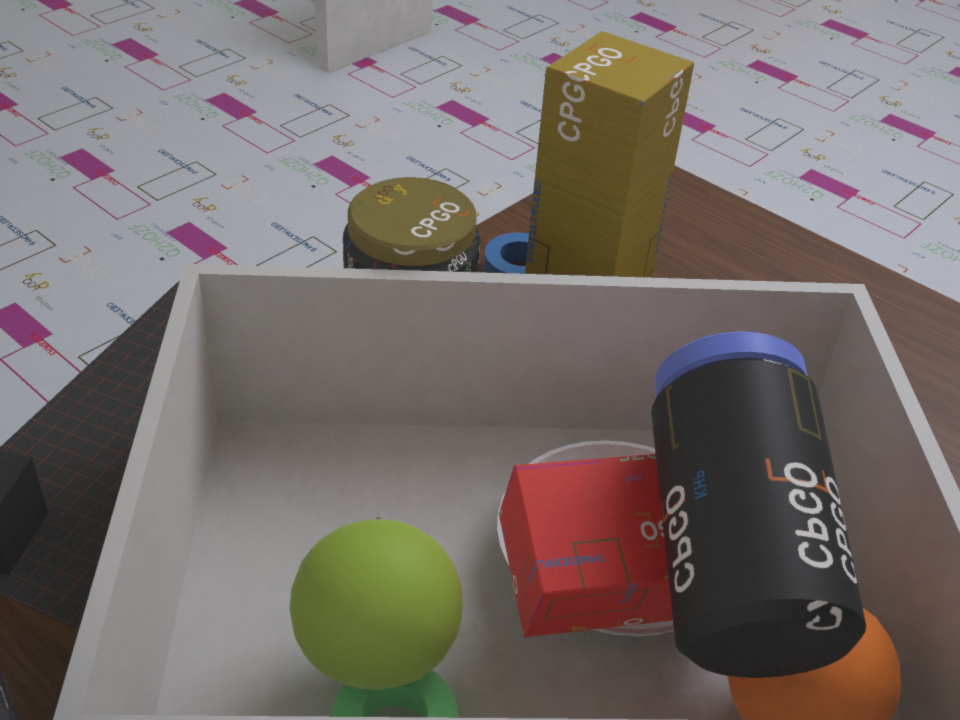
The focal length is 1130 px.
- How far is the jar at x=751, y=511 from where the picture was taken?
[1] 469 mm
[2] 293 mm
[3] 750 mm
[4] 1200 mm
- [1]
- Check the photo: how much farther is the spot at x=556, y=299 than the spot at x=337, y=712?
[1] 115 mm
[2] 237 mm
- [1]
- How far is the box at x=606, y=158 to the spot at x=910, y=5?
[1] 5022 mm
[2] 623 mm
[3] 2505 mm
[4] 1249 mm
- [3]
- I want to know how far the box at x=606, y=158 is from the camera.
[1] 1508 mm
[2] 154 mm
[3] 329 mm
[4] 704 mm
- [4]
